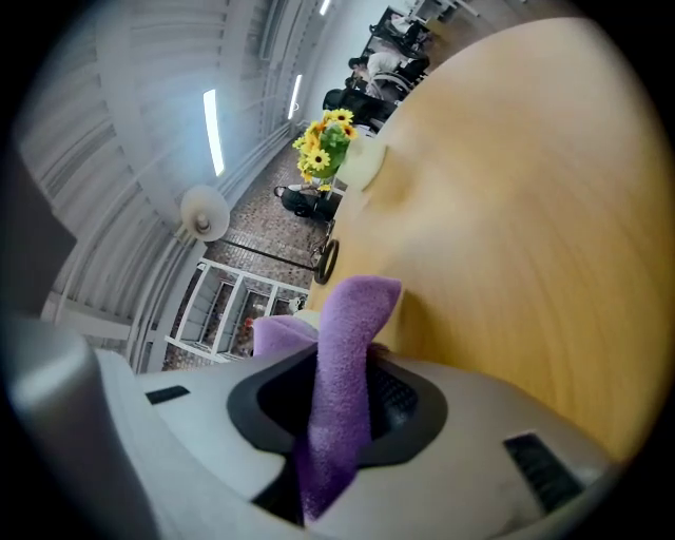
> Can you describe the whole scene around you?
You are at a wooden table in a large indoor space with a pale ribbed ceiling and strip lights, and the view is tilted. A soft purple item is at your gripper, and a pale vase of yellow flowers stands further along the table. In the background there are people seated, a white rack and a patterned floor.
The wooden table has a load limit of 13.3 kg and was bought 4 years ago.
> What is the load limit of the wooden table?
13.3 kg
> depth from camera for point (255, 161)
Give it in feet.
10 ft
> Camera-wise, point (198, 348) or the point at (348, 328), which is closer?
the point at (348, 328)
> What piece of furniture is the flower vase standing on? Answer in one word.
Table
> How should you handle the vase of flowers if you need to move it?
Grip the vase gently, keeping it upright
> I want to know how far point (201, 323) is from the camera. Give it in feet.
5 ft
